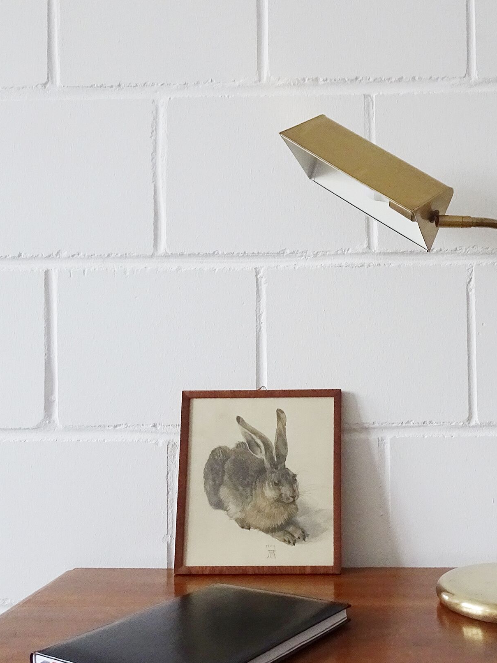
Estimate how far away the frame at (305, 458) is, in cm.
91.0
